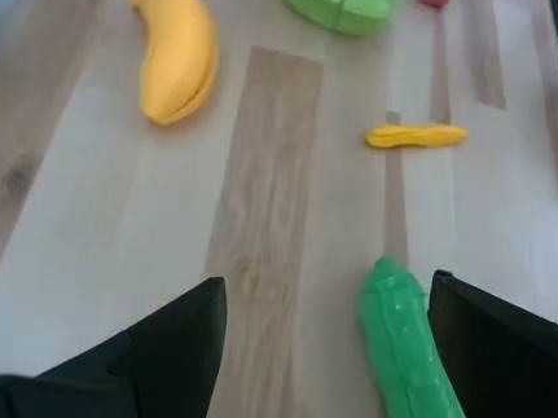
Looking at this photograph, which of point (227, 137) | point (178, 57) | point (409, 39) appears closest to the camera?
point (178, 57)

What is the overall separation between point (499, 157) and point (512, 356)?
0.744 feet

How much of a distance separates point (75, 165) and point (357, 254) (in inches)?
5.89

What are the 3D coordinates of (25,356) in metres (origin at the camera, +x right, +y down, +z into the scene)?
(-0.105, 0.061, 0.172)

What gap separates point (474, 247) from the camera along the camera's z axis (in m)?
0.234

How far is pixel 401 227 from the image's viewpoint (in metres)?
0.231

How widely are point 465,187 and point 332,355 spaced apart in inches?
5.19

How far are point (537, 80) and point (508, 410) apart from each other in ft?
0.991

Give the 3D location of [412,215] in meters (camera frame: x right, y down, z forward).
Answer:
(0.075, 0.004, 0.235)

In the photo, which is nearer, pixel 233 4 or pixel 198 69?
pixel 198 69

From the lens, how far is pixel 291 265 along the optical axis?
209 mm

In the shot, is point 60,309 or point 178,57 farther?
point 178,57

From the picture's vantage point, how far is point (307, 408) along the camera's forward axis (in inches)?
7.24

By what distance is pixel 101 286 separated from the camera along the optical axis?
18.8cm

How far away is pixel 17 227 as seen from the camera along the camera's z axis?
0.192 meters

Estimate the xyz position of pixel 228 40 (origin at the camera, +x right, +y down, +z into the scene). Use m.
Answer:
(-0.031, -0.103, 0.260)

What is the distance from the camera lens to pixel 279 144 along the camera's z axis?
0.777 feet

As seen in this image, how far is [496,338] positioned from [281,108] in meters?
0.195

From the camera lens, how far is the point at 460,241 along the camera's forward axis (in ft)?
0.769

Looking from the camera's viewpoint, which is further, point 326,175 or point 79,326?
point 326,175

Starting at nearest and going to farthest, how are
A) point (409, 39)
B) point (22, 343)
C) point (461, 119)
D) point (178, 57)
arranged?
point (22, 343), point (178, 57), point (461, 119), point (409, 39)

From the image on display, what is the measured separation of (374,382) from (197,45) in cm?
18.8

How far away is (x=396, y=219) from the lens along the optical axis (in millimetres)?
232
